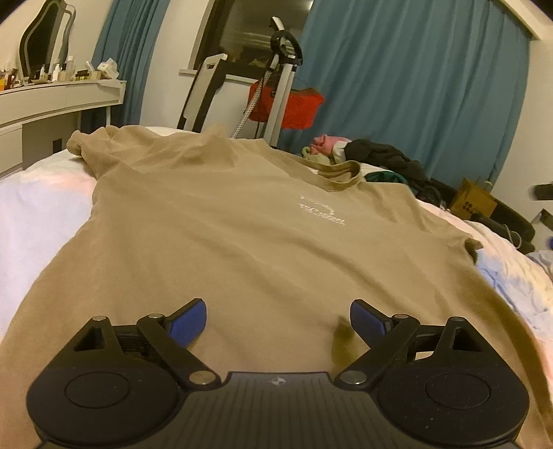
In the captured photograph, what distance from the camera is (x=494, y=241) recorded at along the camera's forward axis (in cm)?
55.1

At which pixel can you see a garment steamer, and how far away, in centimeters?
[280,69], 88.1 centimeters

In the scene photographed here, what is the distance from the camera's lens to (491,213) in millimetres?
1347

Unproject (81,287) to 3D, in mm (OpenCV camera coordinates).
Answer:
(-124, 29, 126)

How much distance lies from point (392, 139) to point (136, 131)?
156.2cm

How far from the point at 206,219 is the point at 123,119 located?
5.635ft

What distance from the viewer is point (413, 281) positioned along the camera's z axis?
221 mm

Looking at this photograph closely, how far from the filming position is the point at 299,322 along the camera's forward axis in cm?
16.2

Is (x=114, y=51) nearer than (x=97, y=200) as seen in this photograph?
No

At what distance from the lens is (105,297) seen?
12.9cm

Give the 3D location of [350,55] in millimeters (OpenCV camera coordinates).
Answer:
(434, -1119, 1214)

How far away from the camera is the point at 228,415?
0.155 ft

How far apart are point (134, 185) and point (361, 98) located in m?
1.538

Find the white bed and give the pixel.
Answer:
(41, 214)

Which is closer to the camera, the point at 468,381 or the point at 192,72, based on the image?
the point at 468,381

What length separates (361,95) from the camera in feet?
4.412

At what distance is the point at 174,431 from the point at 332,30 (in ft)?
5.605

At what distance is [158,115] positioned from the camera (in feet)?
4.852

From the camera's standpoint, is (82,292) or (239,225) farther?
(239,225)

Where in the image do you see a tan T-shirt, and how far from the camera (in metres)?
(242, 235), 0.222 metres

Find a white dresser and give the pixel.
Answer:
[58,100]
